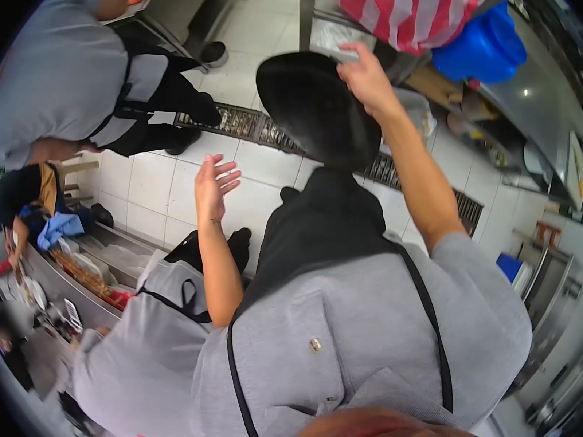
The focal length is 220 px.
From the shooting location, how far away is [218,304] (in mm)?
395

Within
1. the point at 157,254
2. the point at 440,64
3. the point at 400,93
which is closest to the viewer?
the point at 440,64

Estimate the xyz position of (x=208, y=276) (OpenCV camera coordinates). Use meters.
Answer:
(-0.161, 0.111, 0.400)

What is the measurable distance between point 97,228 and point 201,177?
67.96 inches

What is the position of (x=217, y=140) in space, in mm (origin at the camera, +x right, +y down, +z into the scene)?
(-468, -488, 1294)

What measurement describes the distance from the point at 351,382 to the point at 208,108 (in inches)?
58.81

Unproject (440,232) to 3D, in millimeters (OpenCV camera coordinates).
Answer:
(232, 21, 294)

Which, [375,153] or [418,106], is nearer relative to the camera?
[375,153]

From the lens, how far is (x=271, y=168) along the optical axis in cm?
141.0

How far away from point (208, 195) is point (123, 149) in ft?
2.535

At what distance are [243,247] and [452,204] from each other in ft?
3.741

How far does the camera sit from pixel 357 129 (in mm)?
493

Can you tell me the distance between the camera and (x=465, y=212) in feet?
4.431

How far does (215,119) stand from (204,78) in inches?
12.38

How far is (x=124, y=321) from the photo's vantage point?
42.3 centimetres

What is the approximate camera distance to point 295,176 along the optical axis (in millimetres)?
1335

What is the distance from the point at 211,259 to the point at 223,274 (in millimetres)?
37

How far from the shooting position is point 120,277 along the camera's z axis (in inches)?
36.80

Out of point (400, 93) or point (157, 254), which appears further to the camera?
point (157, 254)

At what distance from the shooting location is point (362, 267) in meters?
0.225

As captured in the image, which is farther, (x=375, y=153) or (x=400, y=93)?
(x=400, y=93)

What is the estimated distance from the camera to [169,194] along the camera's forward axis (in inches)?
54.06

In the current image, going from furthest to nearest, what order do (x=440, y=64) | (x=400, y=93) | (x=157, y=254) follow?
(x=157, y=254), (x=400, y=93), (x=440, y=64)
